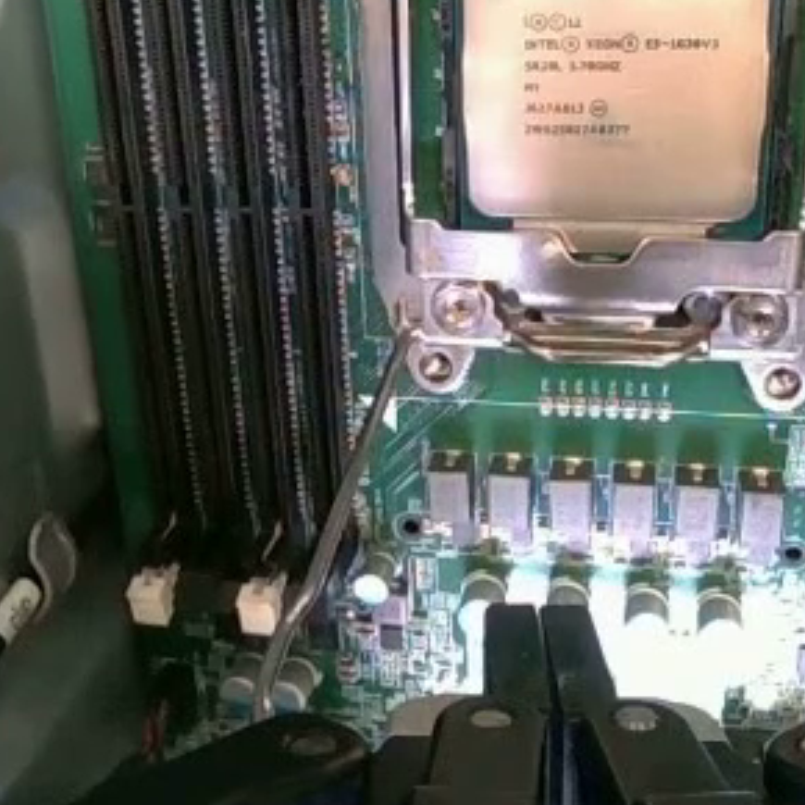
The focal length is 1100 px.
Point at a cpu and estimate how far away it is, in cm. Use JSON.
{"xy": [614, 54], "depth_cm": 15.4}
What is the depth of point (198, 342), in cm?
19.0
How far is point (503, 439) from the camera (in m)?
0.19
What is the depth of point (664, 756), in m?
0.10
